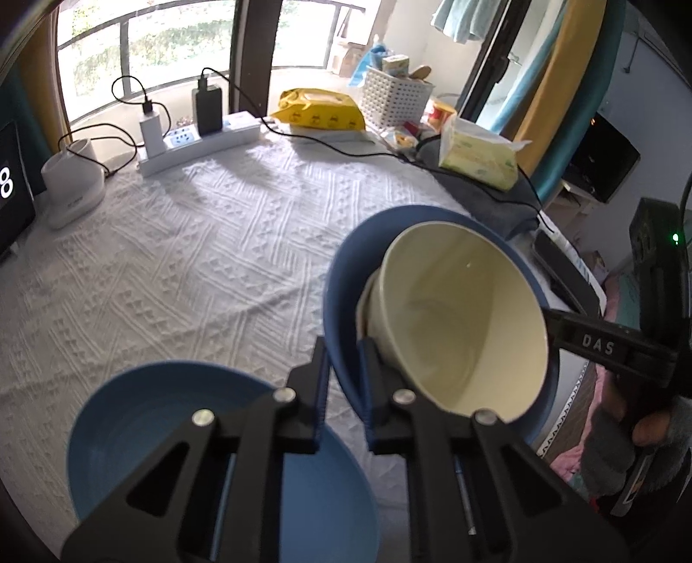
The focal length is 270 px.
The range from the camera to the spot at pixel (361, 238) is 151 mm.
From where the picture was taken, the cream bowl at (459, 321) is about 174 mm away.
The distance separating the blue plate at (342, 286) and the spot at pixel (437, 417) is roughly 82 mm.
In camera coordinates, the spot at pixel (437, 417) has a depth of 67 mm.
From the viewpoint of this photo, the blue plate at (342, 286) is 135 mm away.
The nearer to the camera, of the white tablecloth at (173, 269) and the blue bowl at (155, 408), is the blue bowl.
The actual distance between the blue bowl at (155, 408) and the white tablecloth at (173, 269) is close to 124 mm.
